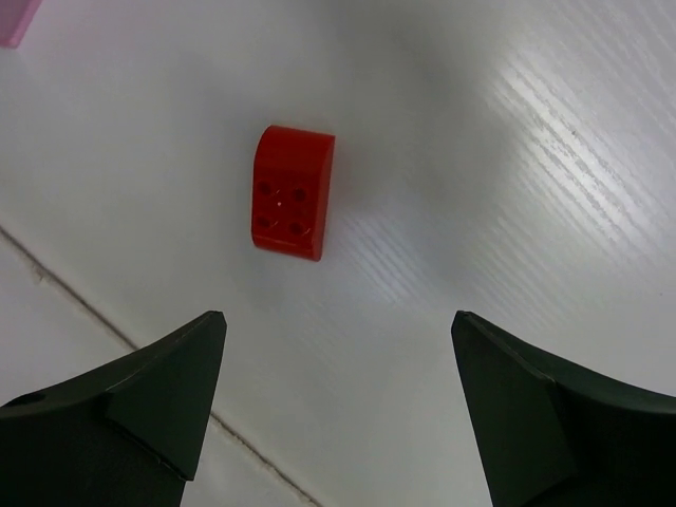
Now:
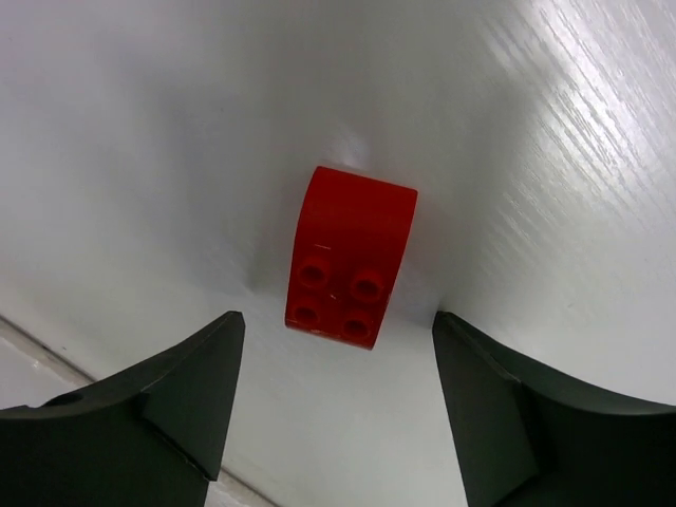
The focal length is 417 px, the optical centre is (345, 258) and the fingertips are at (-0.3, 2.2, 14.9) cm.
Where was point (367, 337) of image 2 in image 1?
[303, 235]
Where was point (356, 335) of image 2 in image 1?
[297, 234]
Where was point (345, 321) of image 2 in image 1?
[288, 224]
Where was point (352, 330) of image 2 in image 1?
[294, 231]
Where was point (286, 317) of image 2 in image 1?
[252, 233]
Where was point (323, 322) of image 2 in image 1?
[274, 228]
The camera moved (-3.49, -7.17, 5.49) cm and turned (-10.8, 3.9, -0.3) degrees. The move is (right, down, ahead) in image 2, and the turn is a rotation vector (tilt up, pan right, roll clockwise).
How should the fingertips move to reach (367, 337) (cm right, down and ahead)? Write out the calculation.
Same point in image 1: (303, 235)
Lens distortion: small
With the camera's turn undone = (303, 235) rotated by (10.8, -3.9, 0.3) degrees = (273, 153)
Shift in y = 153 - 337 = -184 px
Pixels from centre = 153 - 258 = -105 px
Depth = (focal length * move down - pixels from centre * move ahead) / shift = (417 * (-7.17) - (-105) * 5.49) / (-184) = (-2989.89 - (-576.45)) / (-184) = -2413.44 / (-184) = 13.1 cm
Right of the camera = (x - centre x) * depth / focal length = (367 - 345) * 13.1 / 417 = 0.7 cm
Down from the camera = (y - centre y) * depth / focal length = (337 - 258) * 13.1 / 417 = 2.5 cm
Offset = (right, down, depth) - fingertips = (0.7, 2.5, 13.1) - (-0.3, 2.2, 14.9) = (1.0, 0.3, -1.8) cm
Would closing now pinch that exact spot? maybe
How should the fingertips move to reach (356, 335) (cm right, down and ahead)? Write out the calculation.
Same point in image 1: (297, 234)
Lens distortion: small
With the camera's turn undone = (297, 234) rotated by (10.8, -3.9, 0.3) degrees = (266, 152)
Shift in y = 152 - 335 = -183 px
Pixels from centre = 152 - 258 = -106 px
Depth = (focal length * move down - pixels from centre * move ahead) / shift = (417 * (-7.17) - (-106) * 5.49) / (-183) = (-2989.89 - (-581.94)) / (-183) = -2407.95 / (-183) = 13.2 cm
Right of the camera = (x - centre x) * depth / focal length = (356 - 345) * 13.2 / 417 = 0.3 cm
Down from the camera = (y - centre y) * depth / focal length = (335 - 258) * 13.2 / 417 = 2.4 cm
Offset = (right, down, depth) - fingertips = (0.3, 2.4, 13.2) - (-0.3, 2.2, 14.9) = (0.6, 0.2, -1.7) cm
Would closing now pinch that exact spot? maybe
